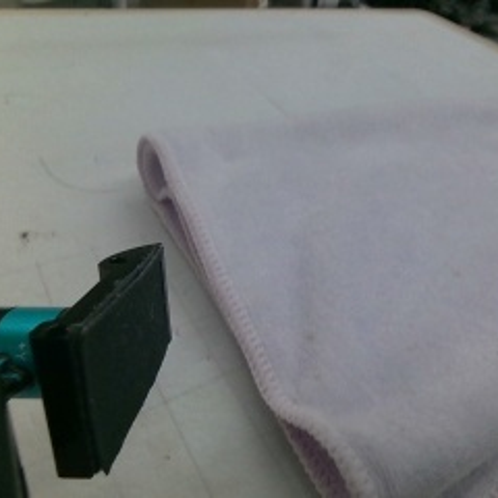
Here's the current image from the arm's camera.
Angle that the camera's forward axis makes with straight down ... 47°
